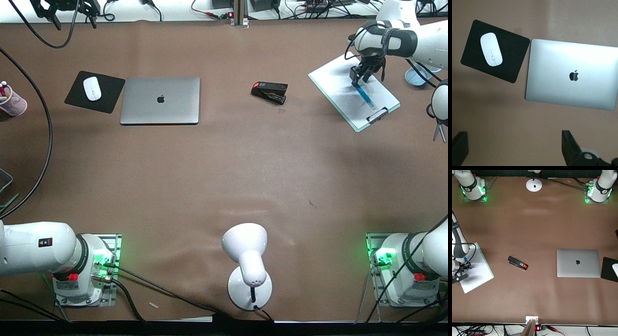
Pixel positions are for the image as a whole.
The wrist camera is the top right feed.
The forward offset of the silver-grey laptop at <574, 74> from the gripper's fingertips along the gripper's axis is 0.370 m.
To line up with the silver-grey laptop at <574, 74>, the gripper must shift right.
